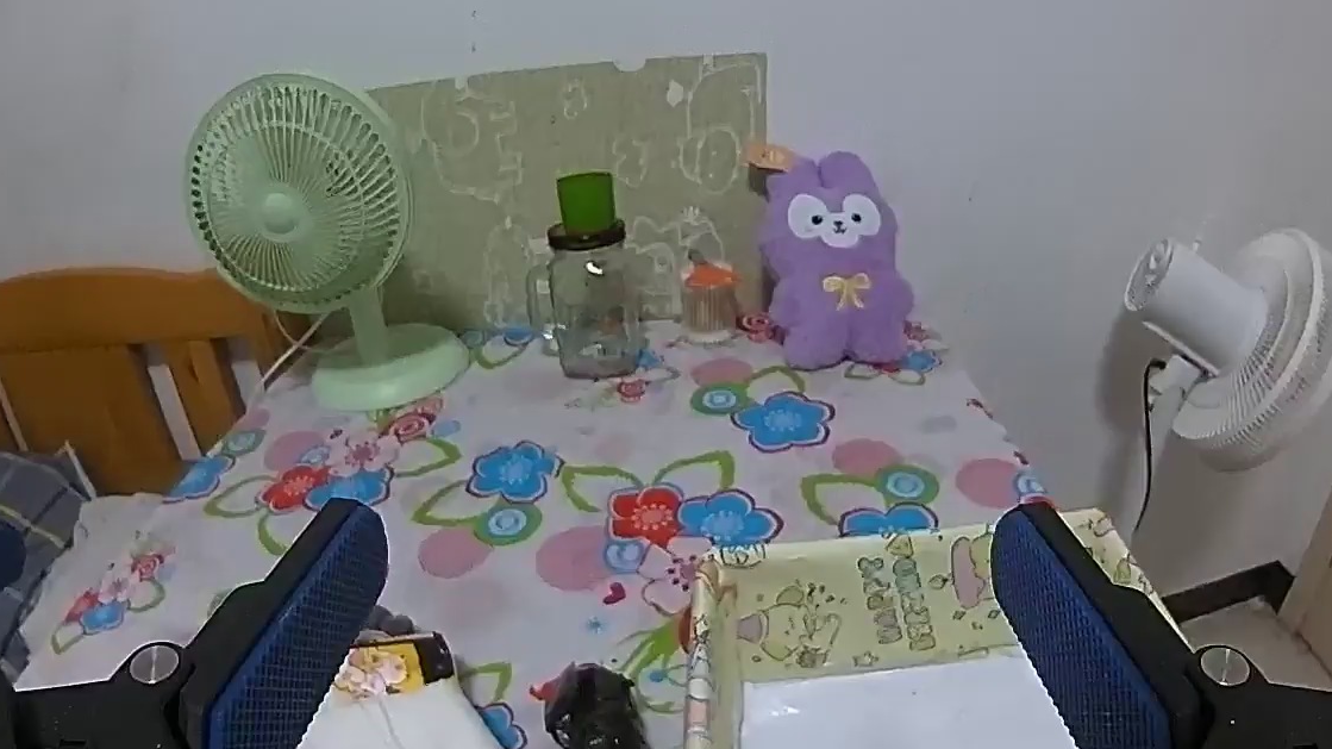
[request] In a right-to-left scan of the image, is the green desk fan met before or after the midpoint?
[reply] after
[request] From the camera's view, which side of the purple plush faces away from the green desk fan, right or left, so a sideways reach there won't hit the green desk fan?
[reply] right
